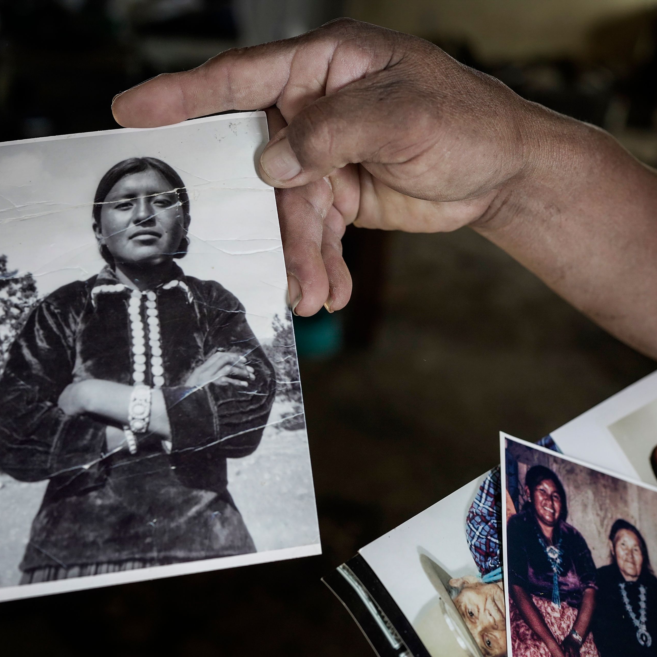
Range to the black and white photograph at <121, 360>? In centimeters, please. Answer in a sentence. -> Relative to the camera, the black and white photograph at <121, 360> sits at a depth of 29.7 centimeters.
